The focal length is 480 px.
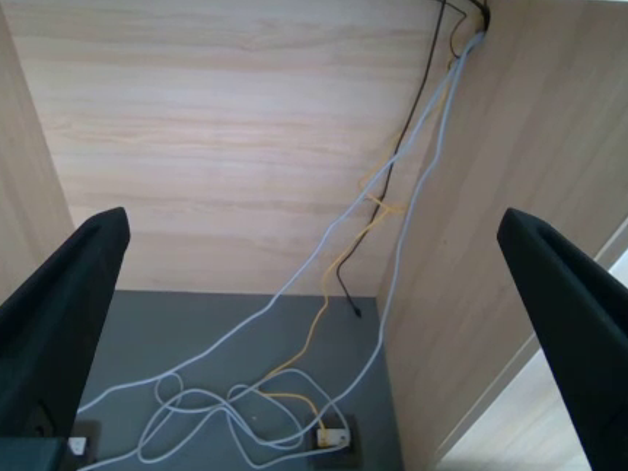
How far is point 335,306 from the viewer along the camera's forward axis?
120.1 cm

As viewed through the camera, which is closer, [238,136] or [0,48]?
[0,48]

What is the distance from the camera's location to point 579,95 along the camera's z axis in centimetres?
53.6

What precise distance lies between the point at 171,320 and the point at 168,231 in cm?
22.5

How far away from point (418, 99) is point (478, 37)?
5.52 inches

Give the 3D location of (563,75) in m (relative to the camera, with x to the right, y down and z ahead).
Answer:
(0.272, -0.175, 0.562)

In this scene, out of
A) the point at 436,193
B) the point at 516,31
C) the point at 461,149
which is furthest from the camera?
the point at 436,193

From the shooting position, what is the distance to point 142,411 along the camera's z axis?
39.15 inches

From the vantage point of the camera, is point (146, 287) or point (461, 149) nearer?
point (461, 149)

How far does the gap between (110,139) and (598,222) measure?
0.769m

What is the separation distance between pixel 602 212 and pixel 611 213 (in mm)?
11

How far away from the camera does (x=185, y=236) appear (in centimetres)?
106.2

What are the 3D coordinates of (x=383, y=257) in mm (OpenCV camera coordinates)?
(156, 53, 1132)

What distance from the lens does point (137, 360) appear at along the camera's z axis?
1058 millimetres

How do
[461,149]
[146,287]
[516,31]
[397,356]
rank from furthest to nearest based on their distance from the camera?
1. [146,287]
2. [397,356]
3. [461,149]
4. [516,31]

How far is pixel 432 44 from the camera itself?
31.15 inches

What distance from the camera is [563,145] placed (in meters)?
0.559

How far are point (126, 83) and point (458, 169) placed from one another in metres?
0.563

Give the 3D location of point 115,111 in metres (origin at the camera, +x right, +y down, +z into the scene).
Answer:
(-0.347, -0.215, 0.840)

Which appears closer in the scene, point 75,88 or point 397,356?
point 75,88

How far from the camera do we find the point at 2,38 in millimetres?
715

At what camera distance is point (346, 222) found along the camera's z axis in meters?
1.053

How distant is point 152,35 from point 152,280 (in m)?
0.599
